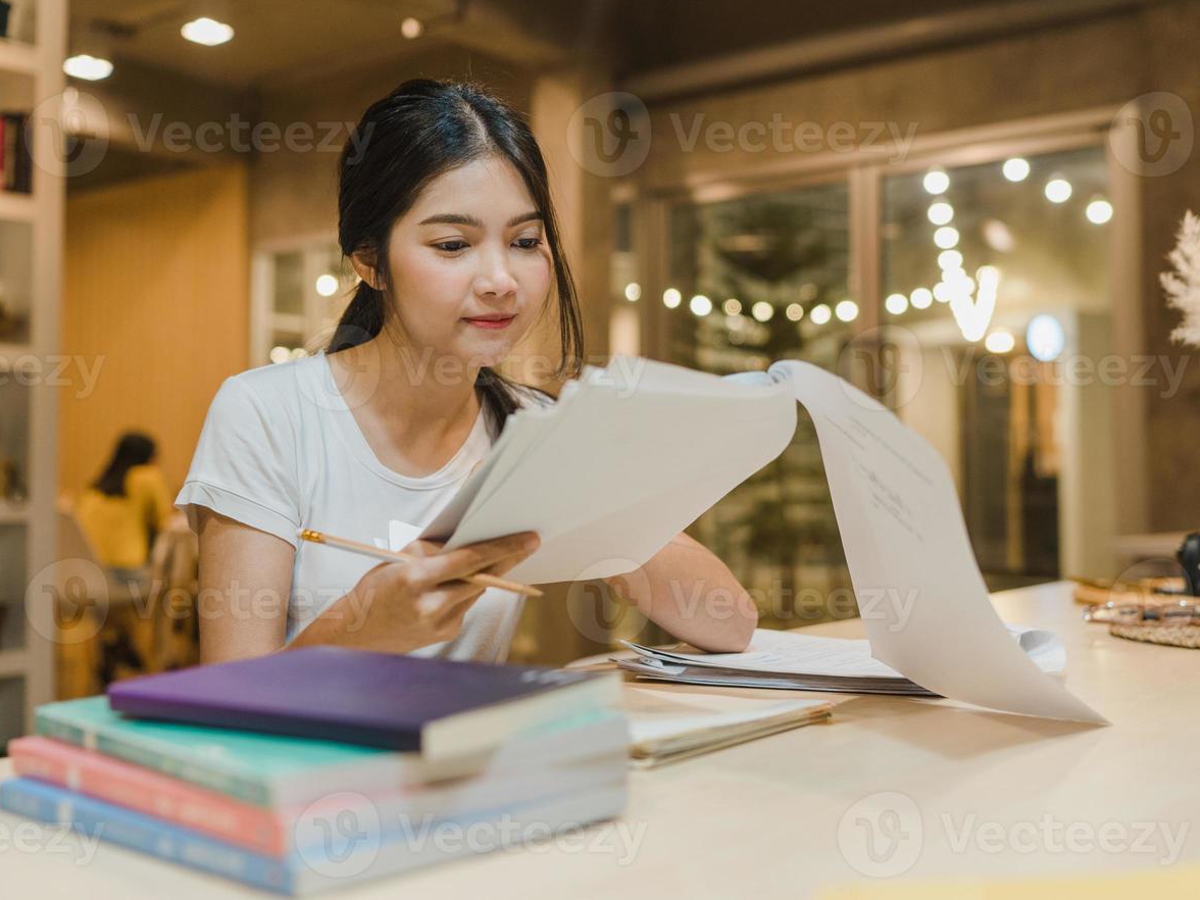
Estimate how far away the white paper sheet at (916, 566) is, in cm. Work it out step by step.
Opposite edges: (787, 361), (1005, 713)
Actual span: about 31.4 cm
Apparent span = sqrt((1005 - 787)^2 + (713 - 361)^2) = 414 px
Focal length: about 1220 px
Depth = focal length * actual span / apparent span = 1220 * 31.4 / 414 = 92.5 cm
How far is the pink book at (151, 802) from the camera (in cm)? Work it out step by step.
Opposite edges: (8, 747), (289, 839)
Actual span: about 15.3 cm
Apparent span = sqrt((289 - 8)^2 + (839 - 747)^2) = 296 px
Depth = focal length * actual span / apparent span = 1220 * 15.3 / 296 = 63.1 cm
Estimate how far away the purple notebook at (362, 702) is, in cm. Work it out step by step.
Opposite edges: (107, 695), (617, 682)
Actual span: about 27.5 cm
Apparent span = sqrt((617 - 107)^2 + (695 - 682)^2) = 510 px
Depth = focal length * actual span / apparent span = 1220 * 27.5 / 510 = 65.8 cm
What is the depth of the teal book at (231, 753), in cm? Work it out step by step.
Opposite edges: (36, 710), (418, 783)
Actual span: about 19.2 cm
Apparent span = sqrt((418 - 36)^2 + (783 - 710)^2) = 389 px
Depth = focal length * actual span / apparent span = 1220 * 19.2 / 389 = 60.2 cm
